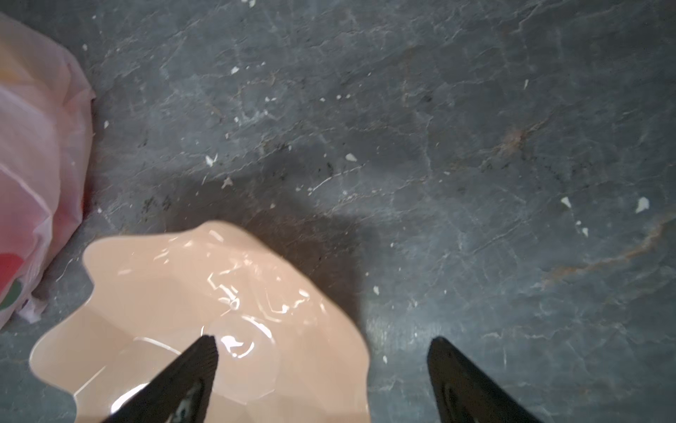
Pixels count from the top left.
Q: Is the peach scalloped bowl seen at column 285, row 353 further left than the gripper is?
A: Yes
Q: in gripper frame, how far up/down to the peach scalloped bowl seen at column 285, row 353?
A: Down by 104 mm.
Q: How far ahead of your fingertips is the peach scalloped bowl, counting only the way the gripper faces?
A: Approx. 68 mm.
